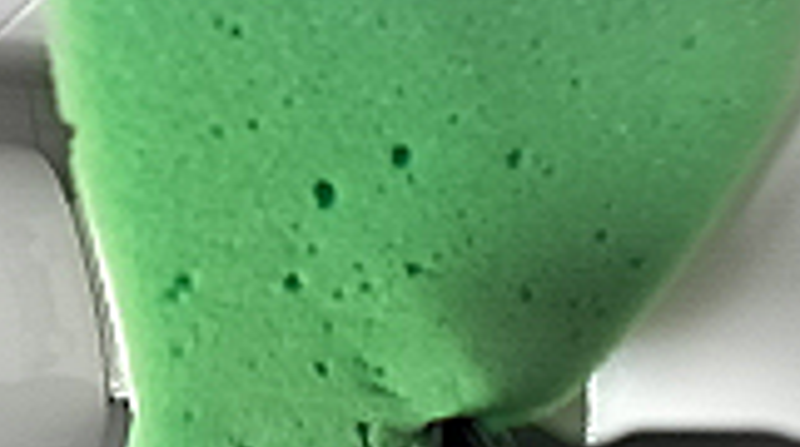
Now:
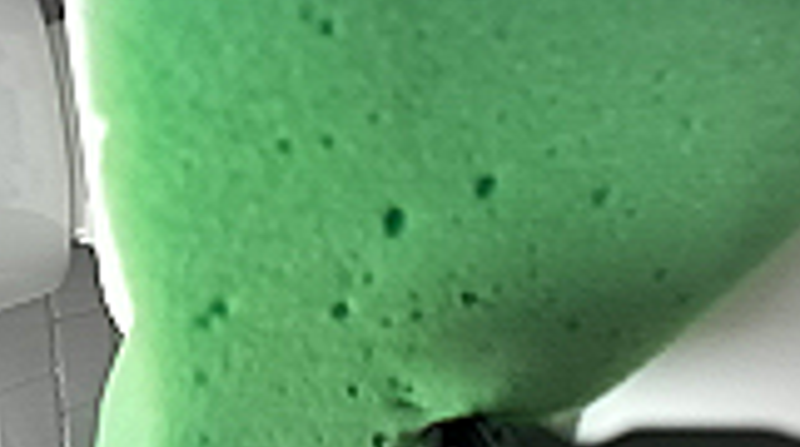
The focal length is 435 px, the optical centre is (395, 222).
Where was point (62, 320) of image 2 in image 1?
out of view
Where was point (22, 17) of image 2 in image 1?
[48, 201]
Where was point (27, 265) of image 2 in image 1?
[66, 430]
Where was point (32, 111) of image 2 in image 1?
[61, 282]
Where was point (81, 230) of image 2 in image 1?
[115, 384]
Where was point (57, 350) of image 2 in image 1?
out of view
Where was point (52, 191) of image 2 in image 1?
[84, 351]
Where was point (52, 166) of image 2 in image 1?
[82, 328]
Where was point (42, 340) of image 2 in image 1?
out of view
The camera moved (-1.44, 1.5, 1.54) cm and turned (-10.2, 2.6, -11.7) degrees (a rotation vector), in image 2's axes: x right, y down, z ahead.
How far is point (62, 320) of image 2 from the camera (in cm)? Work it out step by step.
In image 1: out of view, so can't triangulate
Depth ≈ 62.3 cm
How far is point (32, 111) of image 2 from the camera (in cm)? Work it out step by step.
In image 1: (61, 282)
Lens distortion: small
With the camera's turn undone = (61, 282) rotated by (10.2, -2.6, 11.7) degrees = (29, 132)
Parallax in y = 132 − 111 = 21 px
Pixels from centre = 132 − 222 = -90 px
Depth = (focal length × move down − pixels from centre × move ahead) / parallax = (435 × 1.5 − (-90) × 1.54) / 21 = (652.5 − (-138.6)) / 21 = 791.1 / 21 = 37.7 cm
